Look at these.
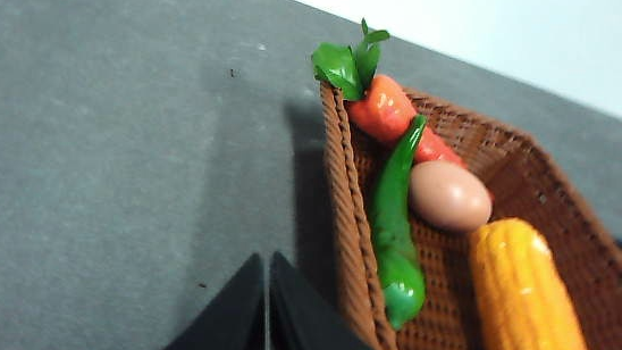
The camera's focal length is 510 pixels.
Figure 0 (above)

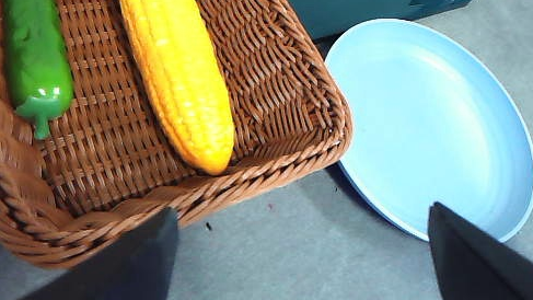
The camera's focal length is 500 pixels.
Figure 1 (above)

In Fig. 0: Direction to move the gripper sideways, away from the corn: left.
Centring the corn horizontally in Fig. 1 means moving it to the right.
